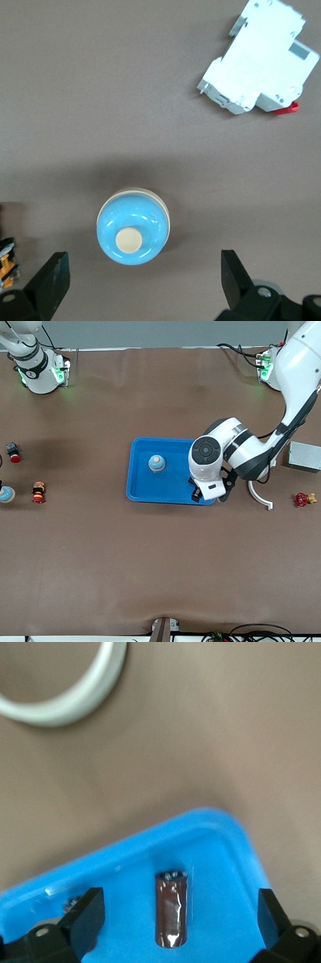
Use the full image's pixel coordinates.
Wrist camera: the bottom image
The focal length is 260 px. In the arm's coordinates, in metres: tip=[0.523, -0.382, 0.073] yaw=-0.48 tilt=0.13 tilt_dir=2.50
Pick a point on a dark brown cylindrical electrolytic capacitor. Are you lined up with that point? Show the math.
Dark brown cylindrical electrolytic capacitor: pixel (170, 918)
Going straight down, the gripper lands at: (196, 867)
Error right in the image ≈ -0.019 m
Error up in the image ≈ -0.036 m
Image right, in the arm's axes = (cos(yaw), sin(yaw)) = (cos(-0.48), sin(-0.48)) = (0.887, -0.462)
Image up, in the arm's axes = (-sin(yaw), cos(yaw)) = (0.462, 0.887)
Move = error right × image right + error up × image up = -0.019 × (0.887, -0.462) + (-0.036) × (0.462, 0.887) = (-0.033, -0.023) m
Goal = tip + move = (0.523, -0.382) + (-0.033, -0.023) = (0.490, -0.405) m
Distance to move = √((-0.033)² + (-0.023)²) = 0.040 m
Lined up (within 0.02 m)? 0.040 ≥ 0.02, so no
